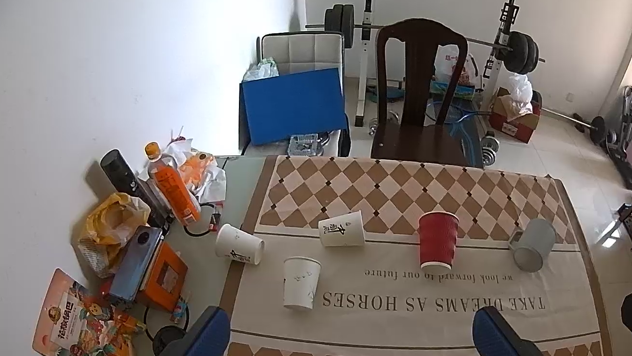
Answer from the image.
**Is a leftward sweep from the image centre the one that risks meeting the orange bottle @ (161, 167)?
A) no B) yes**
B

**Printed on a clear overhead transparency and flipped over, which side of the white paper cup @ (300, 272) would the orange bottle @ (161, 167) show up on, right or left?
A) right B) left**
A

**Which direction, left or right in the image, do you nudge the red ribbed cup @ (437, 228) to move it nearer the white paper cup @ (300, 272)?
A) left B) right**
A

